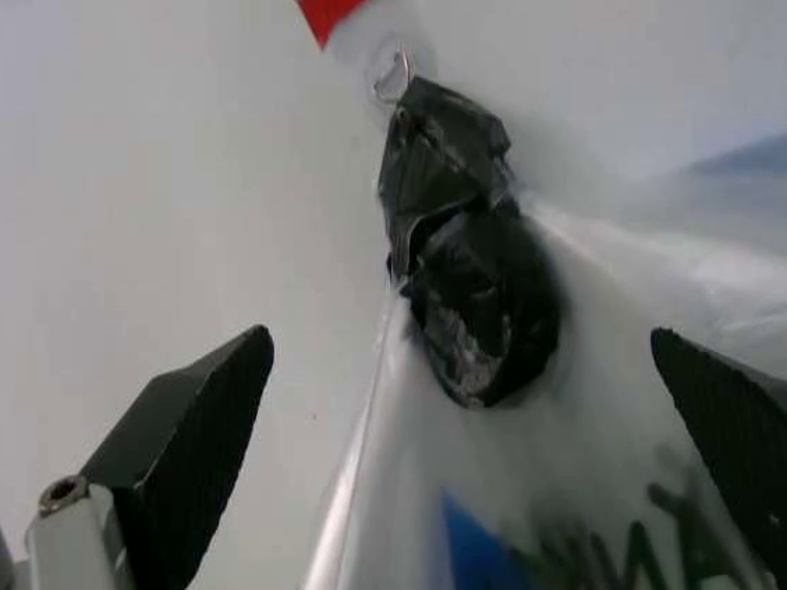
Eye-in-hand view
Teleop here, how wide is the black knot near (x=465, y=273) so I can set the jaws? Use centimetres.
Approximately 6.5cm.
Let me know the depth of the black knot near (x=465, y=273). Use centimetres.
Approximately 18.9cm.
